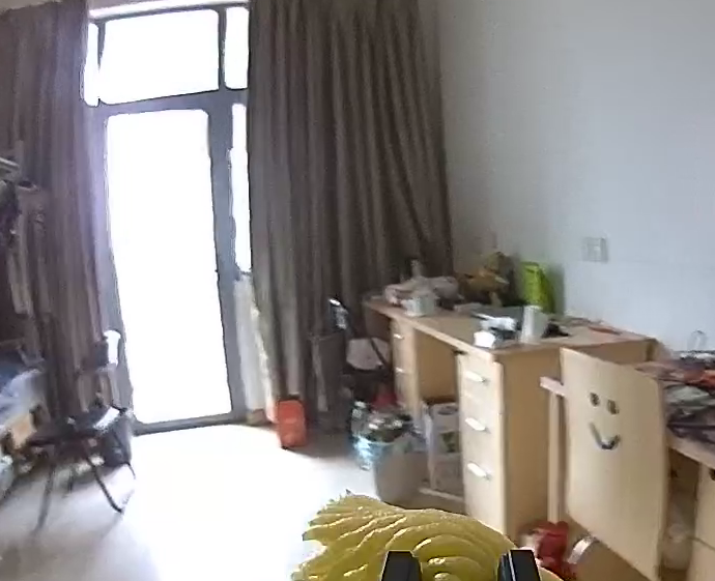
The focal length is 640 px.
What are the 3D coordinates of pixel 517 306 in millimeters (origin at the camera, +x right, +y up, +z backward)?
(711, -63, -2796)

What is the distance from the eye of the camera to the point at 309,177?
3683 mm

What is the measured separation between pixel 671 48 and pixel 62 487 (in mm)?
3252

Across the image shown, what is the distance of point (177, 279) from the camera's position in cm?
375.4

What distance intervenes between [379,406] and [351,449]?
364 millimetres

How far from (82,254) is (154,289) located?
516mm

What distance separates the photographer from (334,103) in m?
3.694

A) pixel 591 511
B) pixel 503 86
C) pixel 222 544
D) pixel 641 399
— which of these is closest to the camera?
pixel 641 399

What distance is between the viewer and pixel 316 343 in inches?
129.46

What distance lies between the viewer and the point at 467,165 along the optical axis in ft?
11.343

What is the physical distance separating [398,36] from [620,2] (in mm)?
2001

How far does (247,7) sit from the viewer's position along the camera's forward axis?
358.9 cm

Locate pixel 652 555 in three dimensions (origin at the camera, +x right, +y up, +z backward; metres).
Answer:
(0.559, -0.498, -1.049)

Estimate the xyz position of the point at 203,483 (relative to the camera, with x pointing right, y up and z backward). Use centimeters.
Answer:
(-75.2, -88.6, -289.0)

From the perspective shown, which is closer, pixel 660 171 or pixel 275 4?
pixel 660 171

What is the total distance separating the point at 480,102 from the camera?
322.1 centimetres

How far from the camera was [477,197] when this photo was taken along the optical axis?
3.378 meters

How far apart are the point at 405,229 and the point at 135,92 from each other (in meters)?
1.886

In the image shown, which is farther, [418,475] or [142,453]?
[142,453]

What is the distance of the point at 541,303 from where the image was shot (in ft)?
8.520

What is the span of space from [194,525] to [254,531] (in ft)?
0.917

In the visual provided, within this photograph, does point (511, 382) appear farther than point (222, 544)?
No

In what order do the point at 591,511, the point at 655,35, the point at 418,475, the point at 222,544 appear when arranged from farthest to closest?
the point at 418,475 > the point at 222,544 > the point at 655,35 > the point at 591,511
